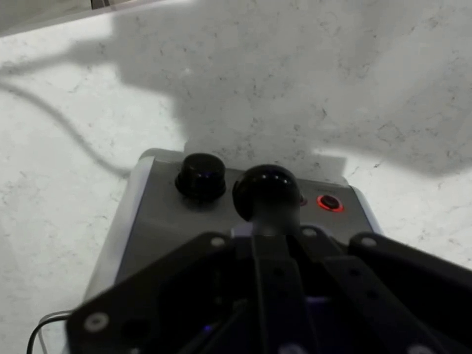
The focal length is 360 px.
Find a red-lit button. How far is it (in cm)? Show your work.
Location: (330, 203)
Opposite edges: (316, 199), (343, 206)
Size in the image = sqrt((343 - 316)**2 + (206 - 199)**2) = 28 px
Actual size ~ 1.6 cm
Distance = focal length * actual size / size in the image = 360 * 1.6 / 28 = 20.6 cm
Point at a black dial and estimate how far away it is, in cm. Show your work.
Location: (202, 177)
Opposite edges: (181, 169), (225, 186)
Size in the image = sqrt((225 - 181)**2 + (186 - 169)**2) = 47 px
Actual size ~ 2.7 cm
Distance = focal length * actual size / size in the image = 360 * 2.7 / 47 = 20.7 cm
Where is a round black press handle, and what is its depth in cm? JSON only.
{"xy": [267, 184], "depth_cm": 16.8}
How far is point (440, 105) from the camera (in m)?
0.23
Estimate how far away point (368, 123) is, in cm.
23.6
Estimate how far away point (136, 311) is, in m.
0.09
